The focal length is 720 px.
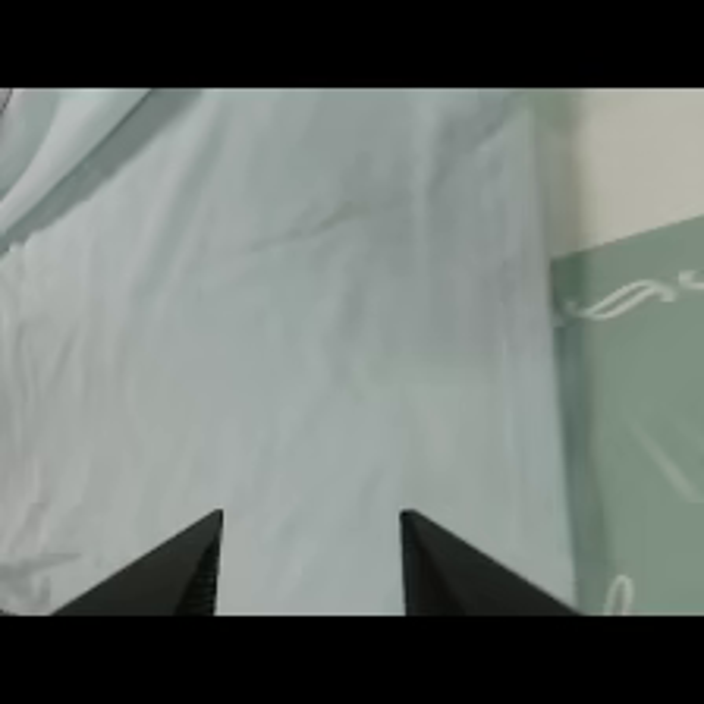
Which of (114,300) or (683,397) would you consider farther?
(114,300)

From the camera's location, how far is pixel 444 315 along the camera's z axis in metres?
0.28

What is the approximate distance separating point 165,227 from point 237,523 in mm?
158

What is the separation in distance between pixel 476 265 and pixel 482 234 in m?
0.01

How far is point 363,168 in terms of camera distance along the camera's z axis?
0.970ft

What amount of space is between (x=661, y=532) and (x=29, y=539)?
40.6 cm

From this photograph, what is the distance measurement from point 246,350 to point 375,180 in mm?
103

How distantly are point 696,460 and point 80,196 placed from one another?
352 millimetres

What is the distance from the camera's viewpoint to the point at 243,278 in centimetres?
34.5

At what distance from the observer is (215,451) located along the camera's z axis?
36.8 centimetres

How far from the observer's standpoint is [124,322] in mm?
408

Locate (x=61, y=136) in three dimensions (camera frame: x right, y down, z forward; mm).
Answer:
(-147, -153, 433)

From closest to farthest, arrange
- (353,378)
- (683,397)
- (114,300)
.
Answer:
(683,397)
(353,378)
(114,300)

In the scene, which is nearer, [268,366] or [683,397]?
[683,397]

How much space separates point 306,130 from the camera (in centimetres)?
31.3

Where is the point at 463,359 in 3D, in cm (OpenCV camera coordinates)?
(6.0, -1.2, 27.4)

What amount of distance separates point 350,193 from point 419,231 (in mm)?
38

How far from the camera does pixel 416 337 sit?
0.29 metres

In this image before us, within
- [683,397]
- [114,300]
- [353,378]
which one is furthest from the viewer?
[114,300]

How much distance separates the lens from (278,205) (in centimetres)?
32.7

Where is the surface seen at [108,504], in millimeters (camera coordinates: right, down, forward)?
(-118, 68, 433)

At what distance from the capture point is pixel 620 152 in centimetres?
23.2

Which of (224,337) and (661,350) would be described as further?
(224,337)
